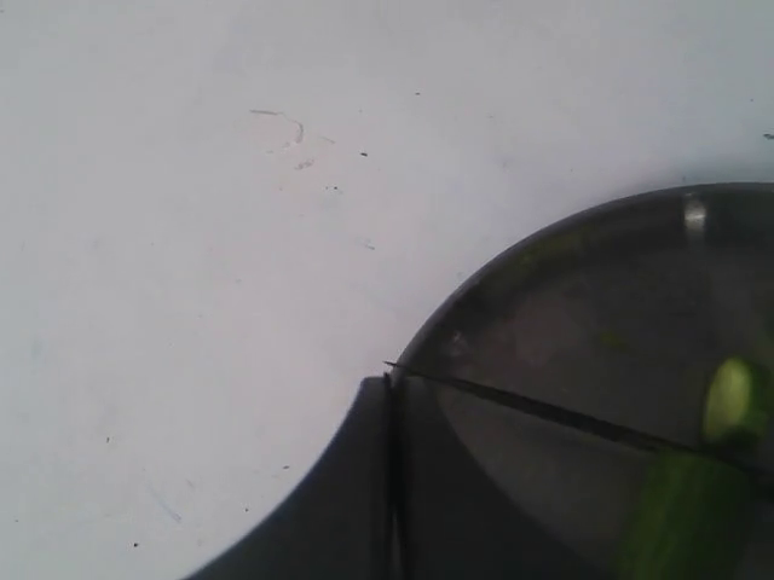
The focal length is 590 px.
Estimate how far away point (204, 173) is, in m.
0.288
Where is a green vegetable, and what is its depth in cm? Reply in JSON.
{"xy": [738, 407], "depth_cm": 18.5}
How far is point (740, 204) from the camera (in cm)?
21.2
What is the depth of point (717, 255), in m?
0.211
